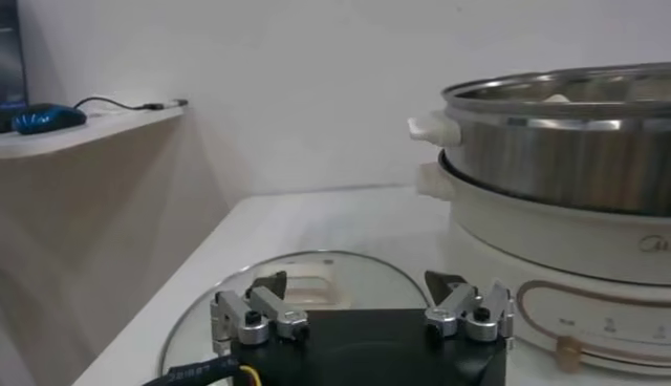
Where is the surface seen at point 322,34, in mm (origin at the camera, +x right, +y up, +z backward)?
(-30, 300, -636)

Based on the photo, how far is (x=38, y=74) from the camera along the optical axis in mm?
708

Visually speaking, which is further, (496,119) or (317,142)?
(317,142)

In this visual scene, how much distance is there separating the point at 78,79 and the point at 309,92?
484mm

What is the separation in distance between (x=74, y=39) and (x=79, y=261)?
1.709ft

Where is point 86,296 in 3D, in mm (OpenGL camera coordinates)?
(-658, -260, -889)

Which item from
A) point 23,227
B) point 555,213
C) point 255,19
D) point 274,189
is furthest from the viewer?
point 23,227

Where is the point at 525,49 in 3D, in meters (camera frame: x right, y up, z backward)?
(0.335, 0.262, -0.611)

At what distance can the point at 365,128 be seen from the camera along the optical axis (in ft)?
2.276

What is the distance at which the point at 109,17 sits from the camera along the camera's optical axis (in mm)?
660

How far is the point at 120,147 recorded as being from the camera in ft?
2.429

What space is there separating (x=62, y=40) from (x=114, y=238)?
436 mm

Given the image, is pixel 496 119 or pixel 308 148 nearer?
pixel 496 119

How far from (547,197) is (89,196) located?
2.962 feet

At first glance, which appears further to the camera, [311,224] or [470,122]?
[311,224]

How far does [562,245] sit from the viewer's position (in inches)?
10.07

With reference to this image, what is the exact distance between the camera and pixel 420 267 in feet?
1.474

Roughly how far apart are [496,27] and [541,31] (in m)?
0.077

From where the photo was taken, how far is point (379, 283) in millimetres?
421

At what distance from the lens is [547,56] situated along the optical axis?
0.610 meters

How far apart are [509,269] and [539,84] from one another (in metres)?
0.260

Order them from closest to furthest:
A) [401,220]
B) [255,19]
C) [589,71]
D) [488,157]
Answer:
1. [488,157]
2. [589,71]
3. [401,220]
4. [255,19]

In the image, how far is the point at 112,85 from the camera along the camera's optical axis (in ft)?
2.309
